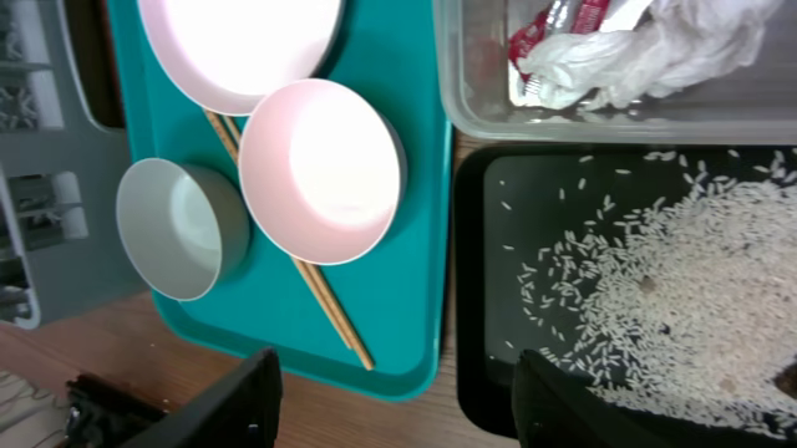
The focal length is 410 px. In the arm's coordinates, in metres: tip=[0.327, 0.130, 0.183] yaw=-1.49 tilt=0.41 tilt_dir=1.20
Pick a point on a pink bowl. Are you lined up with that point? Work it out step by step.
Pink bowl: pixel (321, 153)
Where the gripper would land: (502, 209)
Gap right in the picture: about -0.131 m
Gap up in the picture: about 0.032 m
Picture right, in the arm's axes = (cos(yaw), sin(yaw)) = (cos(-1.49), sin(-1.49)) = (0.081, -0.997)
Picture up, in the arm's axes = (-sin(yaw), cos(yaw)) = (0.997, 0.081)
Move = gap right * picture right + gap up * picture up = -0.131 * (0.081, -0.997) + 0.032 * (0.997, 0.081) = (0.021, 0.133) m
Goal = tip + move = (0.327, 0.130) + (0.021, 0.133) = (0.348, 0.263) m
Distance to move = sqrt(0.021^2 + 0.133^2) = 0.135 m
Lined up (within 0.02 m)? 0.135 >= 0.02, so no
